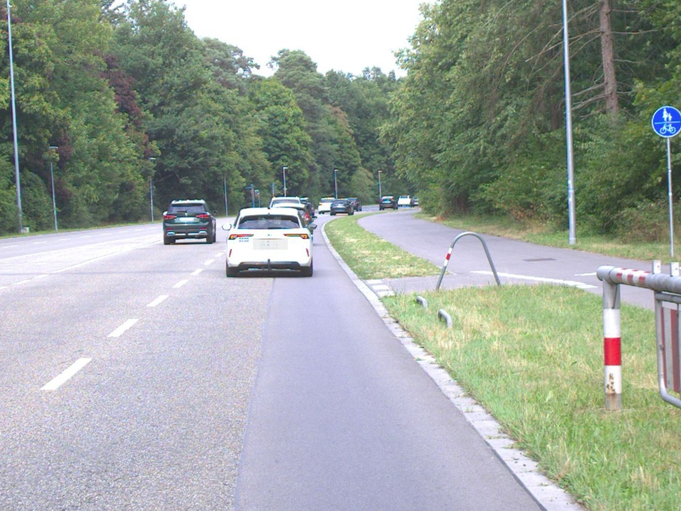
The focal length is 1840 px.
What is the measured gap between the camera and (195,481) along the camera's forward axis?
1038 centimetres

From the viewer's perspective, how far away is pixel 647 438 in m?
11.7

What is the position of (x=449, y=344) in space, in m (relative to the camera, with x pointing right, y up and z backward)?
(1.12, -0.91, -19.00)

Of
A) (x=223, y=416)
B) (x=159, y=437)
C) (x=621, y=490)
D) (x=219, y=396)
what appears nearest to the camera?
(x=621, y=490)

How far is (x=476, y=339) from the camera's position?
19337 millimetres

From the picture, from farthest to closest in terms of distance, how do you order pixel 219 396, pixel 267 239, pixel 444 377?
pixel 267 239 → pixel 444 377 → pixel 219 396

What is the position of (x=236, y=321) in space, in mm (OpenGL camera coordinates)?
(-1364, -861, -24024)

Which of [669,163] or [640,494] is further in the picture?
[669,163]

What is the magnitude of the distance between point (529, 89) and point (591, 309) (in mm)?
47411

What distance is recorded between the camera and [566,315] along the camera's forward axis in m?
22.8

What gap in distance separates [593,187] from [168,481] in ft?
150

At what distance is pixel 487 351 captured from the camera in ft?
60.3

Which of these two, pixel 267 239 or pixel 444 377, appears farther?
pixel 267 239

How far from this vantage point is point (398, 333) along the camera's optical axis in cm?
2192

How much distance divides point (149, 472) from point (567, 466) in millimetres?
2410

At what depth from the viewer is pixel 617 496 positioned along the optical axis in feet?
29.8

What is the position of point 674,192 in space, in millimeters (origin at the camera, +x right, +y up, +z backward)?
(8093, 1516, -44973)

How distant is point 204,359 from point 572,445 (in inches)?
307

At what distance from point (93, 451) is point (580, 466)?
3.31m

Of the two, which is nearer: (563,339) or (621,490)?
(621,490)

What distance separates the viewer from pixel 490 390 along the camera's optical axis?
14.3 m

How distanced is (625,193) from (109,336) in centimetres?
2832

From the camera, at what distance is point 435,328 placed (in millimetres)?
20713
